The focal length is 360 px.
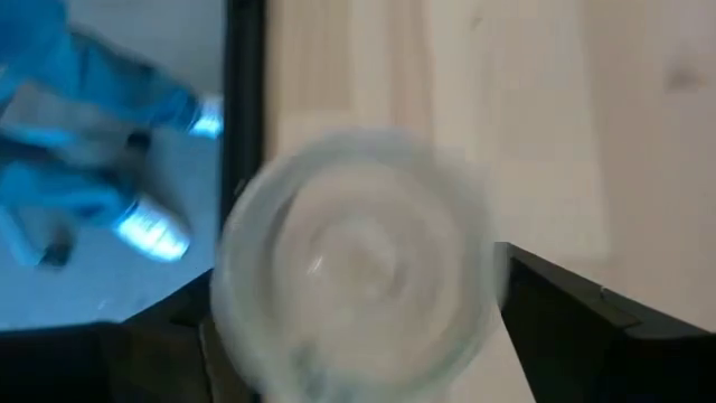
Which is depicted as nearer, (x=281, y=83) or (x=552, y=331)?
(x=552, y=331)

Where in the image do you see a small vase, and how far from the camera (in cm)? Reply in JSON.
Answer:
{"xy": [352, 269], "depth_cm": 20.3}

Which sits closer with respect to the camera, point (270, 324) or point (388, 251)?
point (270, 324)

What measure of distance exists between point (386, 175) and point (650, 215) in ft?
0.49

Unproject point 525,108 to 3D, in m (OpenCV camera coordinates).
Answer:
(0.099, -0.055, 0.212)

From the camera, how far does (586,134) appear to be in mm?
208

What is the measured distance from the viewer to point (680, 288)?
0.20 meters

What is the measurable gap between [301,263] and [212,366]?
0.14 m

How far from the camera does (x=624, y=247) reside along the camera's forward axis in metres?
0.20

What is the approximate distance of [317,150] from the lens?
0.21m

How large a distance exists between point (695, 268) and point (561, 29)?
15.5cm

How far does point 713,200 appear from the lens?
0.661 ft

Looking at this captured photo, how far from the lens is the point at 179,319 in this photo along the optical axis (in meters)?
0.07

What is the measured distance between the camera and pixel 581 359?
6.6cm

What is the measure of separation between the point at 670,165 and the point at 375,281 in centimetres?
18.1

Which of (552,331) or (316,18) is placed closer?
(552,331)

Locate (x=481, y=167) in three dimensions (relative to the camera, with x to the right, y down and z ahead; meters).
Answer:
(0.072, -0.020, 0.208)

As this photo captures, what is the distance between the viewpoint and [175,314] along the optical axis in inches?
2.62
